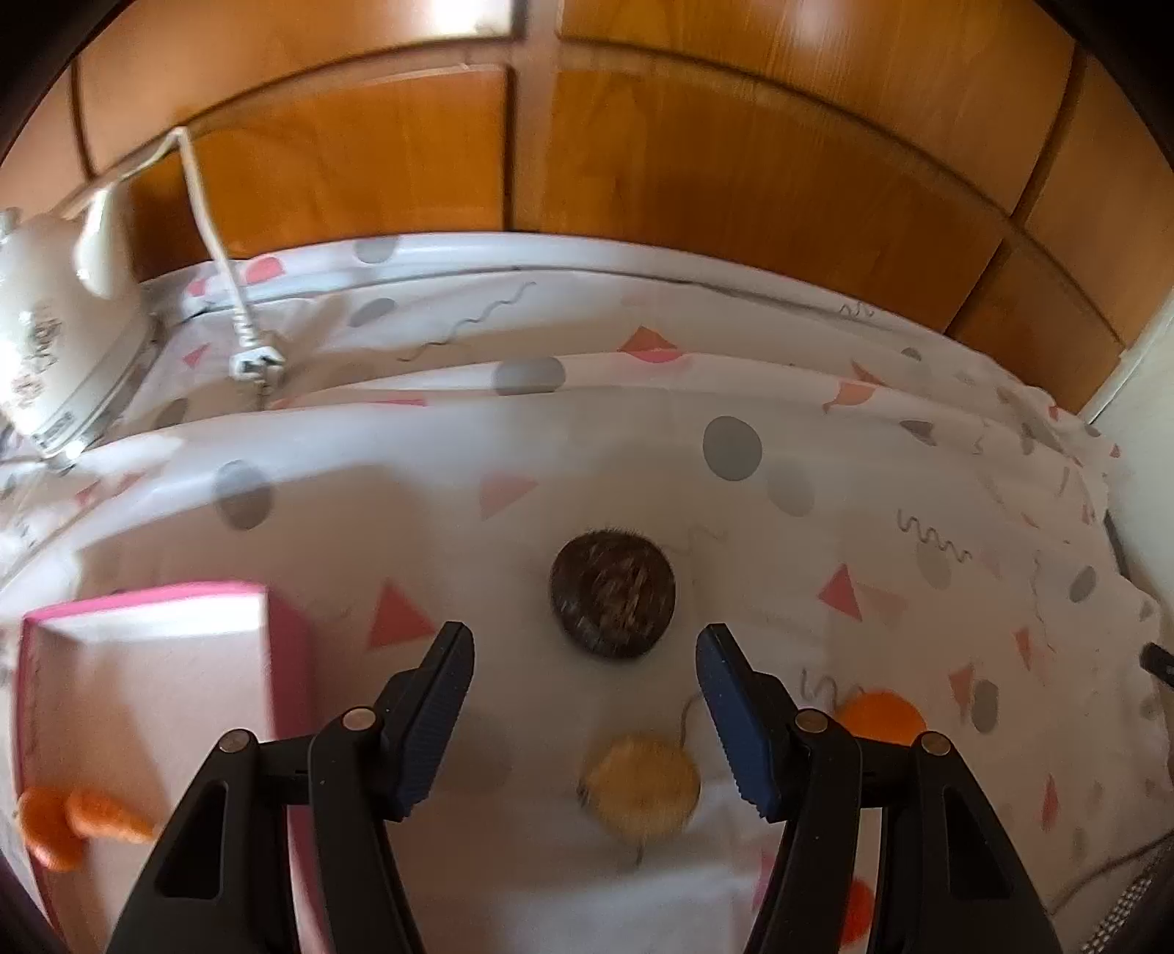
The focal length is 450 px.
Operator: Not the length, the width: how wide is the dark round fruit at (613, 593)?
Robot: 4 cm.
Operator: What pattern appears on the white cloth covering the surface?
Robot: The white cloth is printed with grey ovals, pinkish-red triangles and other shapes, and thin squiggly lines.
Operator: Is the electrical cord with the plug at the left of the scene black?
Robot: No, the cord with the plug at the left is white.
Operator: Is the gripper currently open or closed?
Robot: The gripper is open, with a clear gap between its two fingers.
